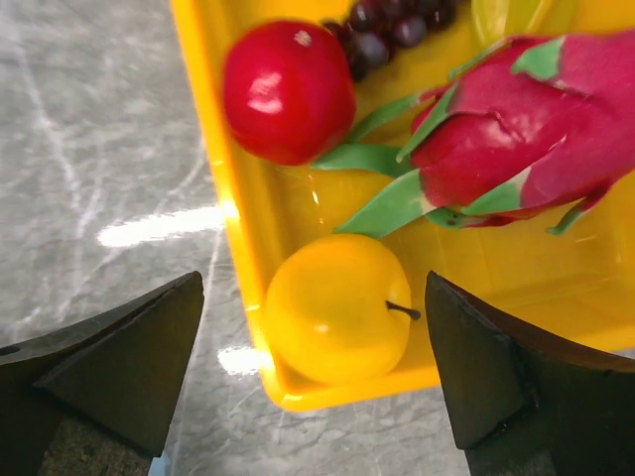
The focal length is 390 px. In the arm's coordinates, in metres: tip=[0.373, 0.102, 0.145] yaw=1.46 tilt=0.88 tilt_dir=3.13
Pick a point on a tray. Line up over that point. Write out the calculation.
Tray: pixel (496, 263)
Spot straight below the gripper: (324, 274)
Error right in the image ≈ 0.105 m
Error up in the image ≈ 0.000 m
Image right, in the arm's axes = (cos(yaw), sin(yaw)) = (cos(1.46), sin(1.46)) = (0.111, 0.994)
Image up, in the arm's axes = (-sin(yaw), cos(yaw)) = (-0.994, 0.111)
Move = error right × image right + error up × image up = 0.105 × (0.111, 0.994) + 0.000 × (-0.994, 0.111) = (0.012, 0.104) m
Target = tip + move = (0.373, 0.102) + (0.012, 0.104) = (0.385, 0.206) m
Length of the move = √(0.012² + 0.104²) = 0.105 m
Lined up to begin with (within 0.02 m)? 0.105 ≥ 0.02, so no
